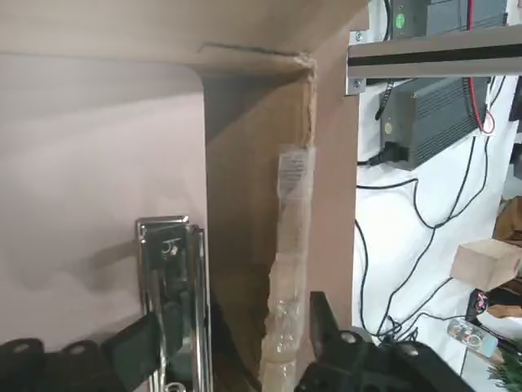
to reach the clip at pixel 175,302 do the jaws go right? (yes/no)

No.

